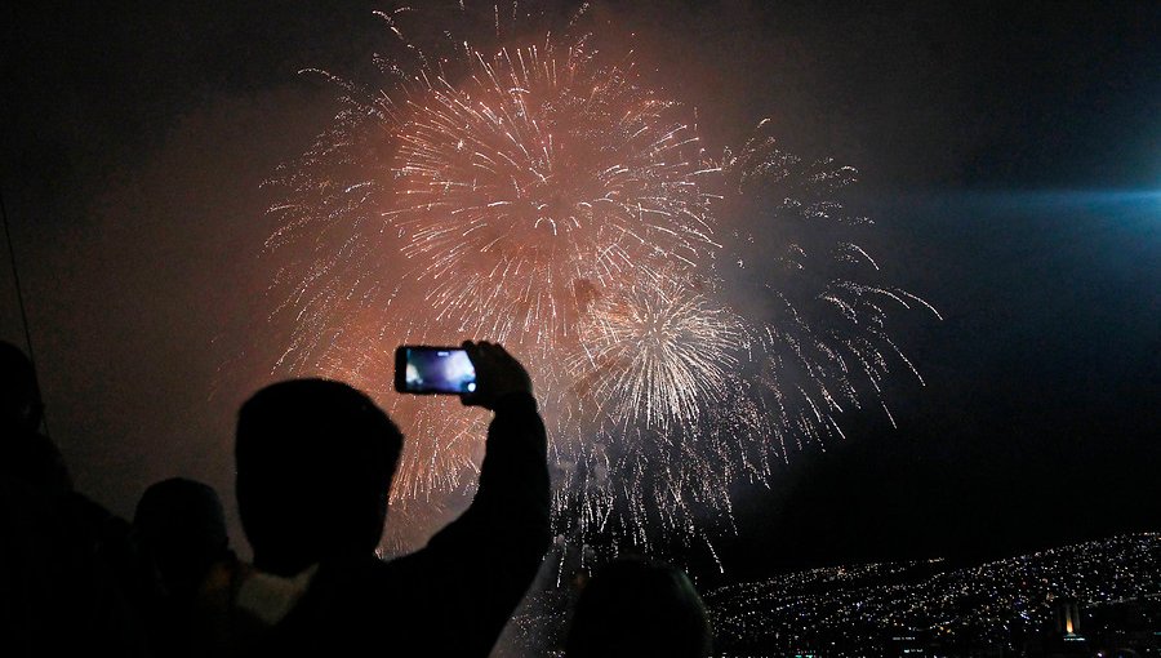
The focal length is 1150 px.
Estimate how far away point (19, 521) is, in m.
0.954
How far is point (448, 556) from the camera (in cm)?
136.2
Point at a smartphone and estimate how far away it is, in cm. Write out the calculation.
Pixel: (434, 370)
Edge pixels: (395, 367), (475, 374)
Size in the image = √((475 - 395)² + (374 - 367)²) = 80 px
True size ≈ 12.5 cm
Distance from the camera = focal length · true size / size in the image = 1150 · 12.5 / 80 = 179.7 cm
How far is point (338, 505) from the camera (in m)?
1.367
